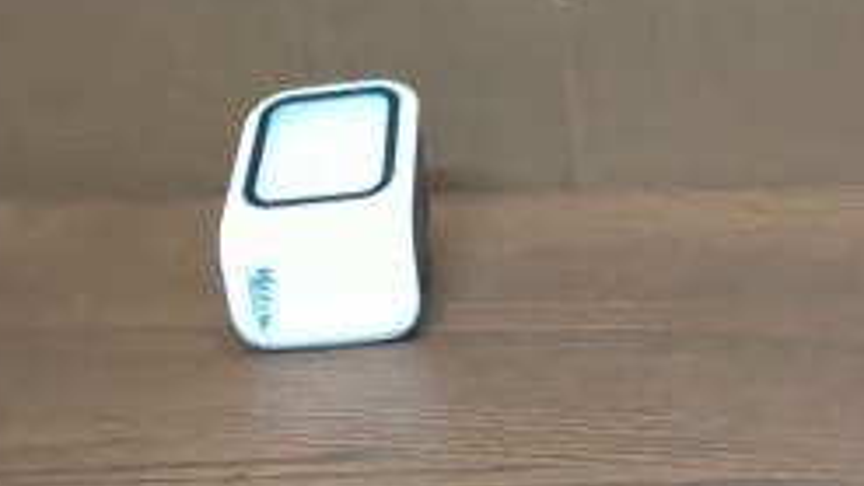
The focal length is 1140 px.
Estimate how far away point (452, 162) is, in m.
0.675
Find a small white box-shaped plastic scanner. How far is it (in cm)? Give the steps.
Position in the image: (327, 180)
Edge pixels: (225, 215), (425, 215)
Size in the image = 425 - 225 = 200 px
True size: about 9.2 cm
Depth = focal length * true size / size in the image = 1140 * 9.2 / 200 = 52.4 cm
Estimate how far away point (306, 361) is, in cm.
51.8
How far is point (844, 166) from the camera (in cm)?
60.2
